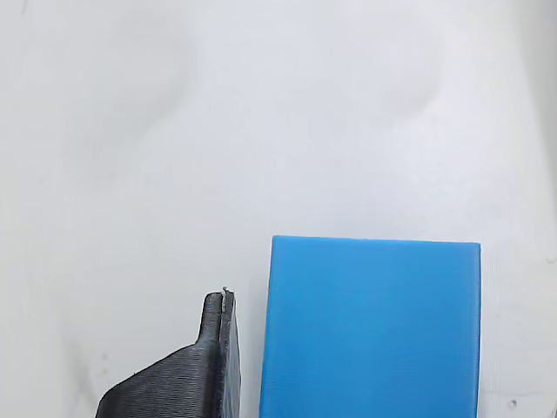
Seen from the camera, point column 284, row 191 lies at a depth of 18.2 cm.
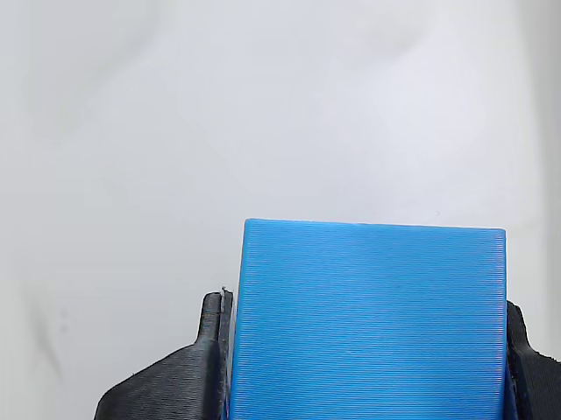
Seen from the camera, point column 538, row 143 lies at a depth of 16.9 cm.
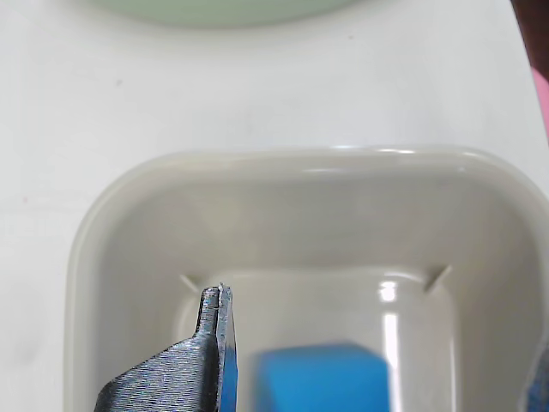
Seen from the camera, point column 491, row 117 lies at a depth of 33.1 cm.
